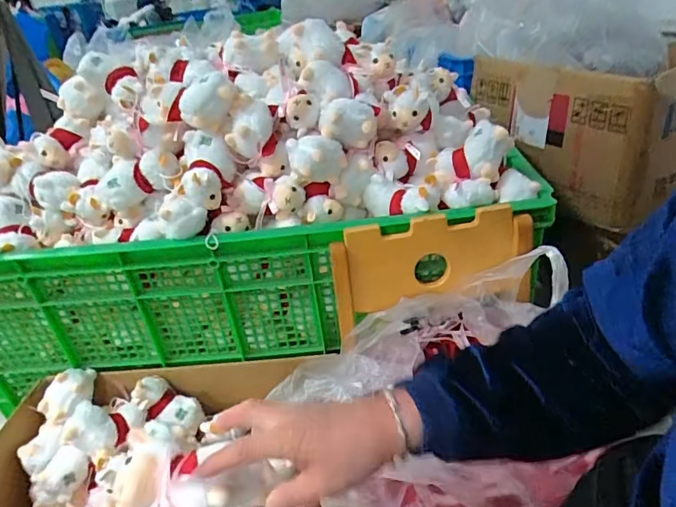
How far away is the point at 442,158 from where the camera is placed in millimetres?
759

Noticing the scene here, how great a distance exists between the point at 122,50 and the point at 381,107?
6.523 feet

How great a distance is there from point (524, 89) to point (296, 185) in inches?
23.78

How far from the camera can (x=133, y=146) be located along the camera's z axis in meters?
0.740

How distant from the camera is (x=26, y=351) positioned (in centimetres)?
84.0

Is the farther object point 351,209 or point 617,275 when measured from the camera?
point 351,209

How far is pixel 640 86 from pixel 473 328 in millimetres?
541

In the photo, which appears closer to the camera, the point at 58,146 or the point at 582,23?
the point at 58,146

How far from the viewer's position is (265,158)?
74.9 cm

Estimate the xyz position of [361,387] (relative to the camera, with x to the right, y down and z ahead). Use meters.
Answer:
(0.030, 0.175, 0.639)

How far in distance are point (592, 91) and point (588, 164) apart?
15.4 centimetres

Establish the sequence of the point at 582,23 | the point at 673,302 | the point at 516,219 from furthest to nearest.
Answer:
the point at 582,23
the point at 516,219
the point at 673,302

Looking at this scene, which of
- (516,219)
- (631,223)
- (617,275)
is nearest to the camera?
(617,275)

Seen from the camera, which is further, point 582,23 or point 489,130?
point 582,23

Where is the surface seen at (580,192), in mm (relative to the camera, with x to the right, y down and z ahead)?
(472, -118, 947)

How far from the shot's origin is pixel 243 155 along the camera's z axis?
0.742 meters

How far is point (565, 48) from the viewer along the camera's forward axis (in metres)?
1.094

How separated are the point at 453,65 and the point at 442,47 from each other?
0.078m

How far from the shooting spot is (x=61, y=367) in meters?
0.858

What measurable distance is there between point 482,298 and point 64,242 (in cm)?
63.3

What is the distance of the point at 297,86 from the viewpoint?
73.2cm

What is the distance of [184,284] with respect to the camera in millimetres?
768

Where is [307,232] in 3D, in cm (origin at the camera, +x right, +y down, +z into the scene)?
(-4.3, -3.0, 70.6)
